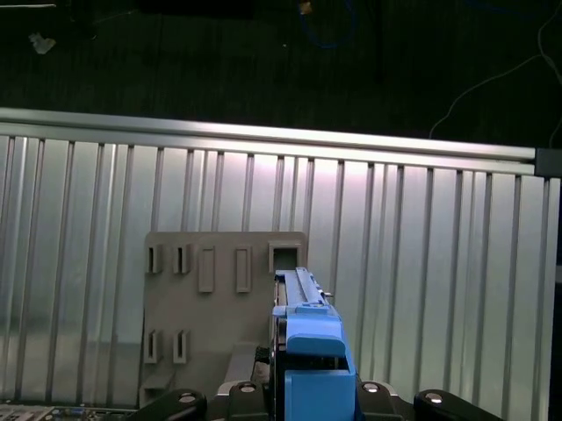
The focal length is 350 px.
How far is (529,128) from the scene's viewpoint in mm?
1271

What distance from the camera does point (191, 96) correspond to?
1262mm

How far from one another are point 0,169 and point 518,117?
152.1cm

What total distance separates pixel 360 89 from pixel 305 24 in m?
0.318

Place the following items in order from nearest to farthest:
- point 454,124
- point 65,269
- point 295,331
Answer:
point 295,331 < point 65,269 < point 454,124

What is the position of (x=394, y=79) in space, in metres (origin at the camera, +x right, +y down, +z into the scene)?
(0.415, -0.497, 1.265)

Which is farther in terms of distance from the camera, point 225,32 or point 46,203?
point 225,32

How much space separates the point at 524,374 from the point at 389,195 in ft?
0.977

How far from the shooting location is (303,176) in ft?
1.498

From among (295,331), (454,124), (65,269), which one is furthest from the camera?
(454,124)

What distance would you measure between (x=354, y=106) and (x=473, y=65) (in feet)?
1.562

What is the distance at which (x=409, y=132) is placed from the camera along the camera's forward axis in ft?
4.123

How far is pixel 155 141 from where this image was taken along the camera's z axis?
0.454 metres

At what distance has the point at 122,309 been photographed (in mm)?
449

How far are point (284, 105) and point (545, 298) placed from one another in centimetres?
100.7

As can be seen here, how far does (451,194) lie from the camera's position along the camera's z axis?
18.05 inches

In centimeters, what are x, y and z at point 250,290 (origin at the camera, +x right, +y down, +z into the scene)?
(-3.8, 9.5, 43.7)

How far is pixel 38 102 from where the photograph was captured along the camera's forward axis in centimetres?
126.9

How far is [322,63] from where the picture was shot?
1267 mm

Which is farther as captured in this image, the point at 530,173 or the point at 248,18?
the point at 248,18

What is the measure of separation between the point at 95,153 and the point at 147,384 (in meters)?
0.298

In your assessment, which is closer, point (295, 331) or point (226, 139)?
point (295, 331)

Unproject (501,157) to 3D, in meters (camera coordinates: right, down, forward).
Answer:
(0.294, -0.077, 0.458)
